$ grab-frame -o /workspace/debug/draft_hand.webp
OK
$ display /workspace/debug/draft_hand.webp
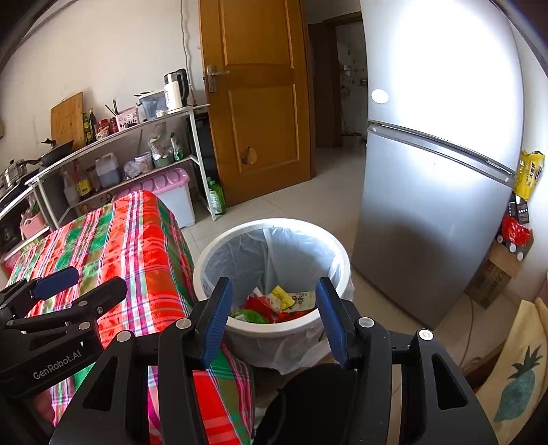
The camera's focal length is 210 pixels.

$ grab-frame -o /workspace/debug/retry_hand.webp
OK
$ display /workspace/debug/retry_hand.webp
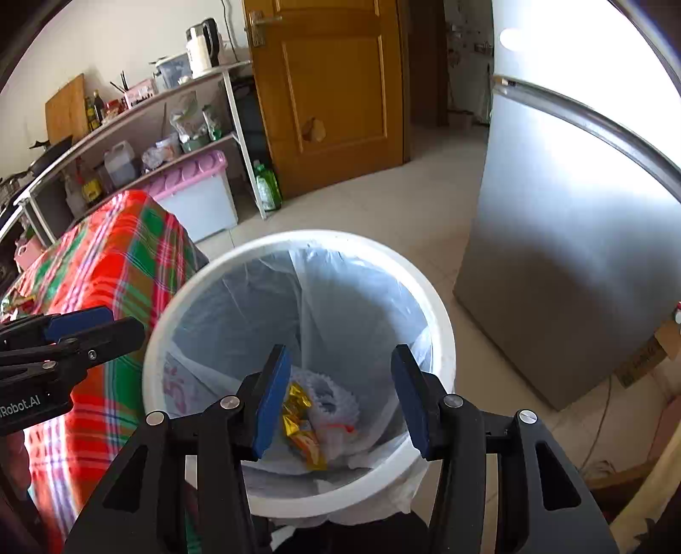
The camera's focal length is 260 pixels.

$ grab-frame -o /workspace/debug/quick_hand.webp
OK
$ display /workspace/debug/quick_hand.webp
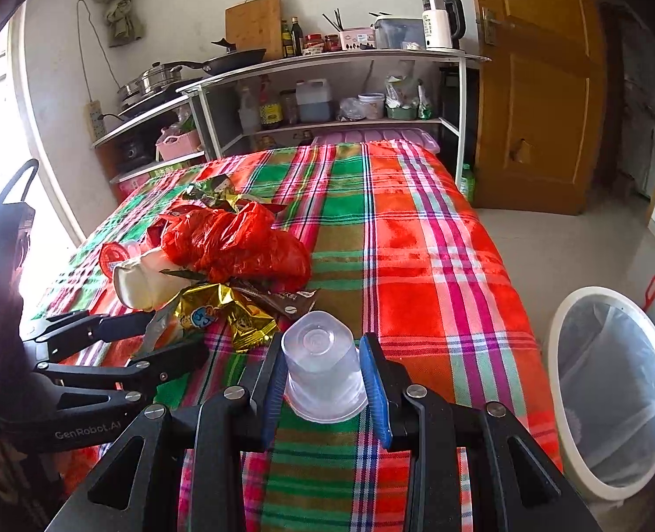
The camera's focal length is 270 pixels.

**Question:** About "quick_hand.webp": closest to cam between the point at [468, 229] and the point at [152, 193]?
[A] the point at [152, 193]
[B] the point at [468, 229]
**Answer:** B

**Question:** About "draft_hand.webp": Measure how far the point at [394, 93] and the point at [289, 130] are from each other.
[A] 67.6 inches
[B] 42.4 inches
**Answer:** B

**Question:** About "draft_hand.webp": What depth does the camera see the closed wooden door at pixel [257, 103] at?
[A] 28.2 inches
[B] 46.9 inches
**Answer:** B

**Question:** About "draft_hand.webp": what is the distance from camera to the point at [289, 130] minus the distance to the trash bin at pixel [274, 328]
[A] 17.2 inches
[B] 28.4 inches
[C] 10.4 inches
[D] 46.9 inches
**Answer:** D

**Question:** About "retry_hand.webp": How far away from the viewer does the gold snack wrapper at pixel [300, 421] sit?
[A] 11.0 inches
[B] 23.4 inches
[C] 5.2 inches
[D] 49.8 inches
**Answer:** A

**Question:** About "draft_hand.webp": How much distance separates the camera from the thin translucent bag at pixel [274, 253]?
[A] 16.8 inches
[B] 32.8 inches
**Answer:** A

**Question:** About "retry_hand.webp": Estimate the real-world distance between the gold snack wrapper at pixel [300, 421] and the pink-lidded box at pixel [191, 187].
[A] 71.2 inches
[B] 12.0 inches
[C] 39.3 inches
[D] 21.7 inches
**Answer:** C

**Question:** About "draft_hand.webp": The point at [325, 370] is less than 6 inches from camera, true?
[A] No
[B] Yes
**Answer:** A

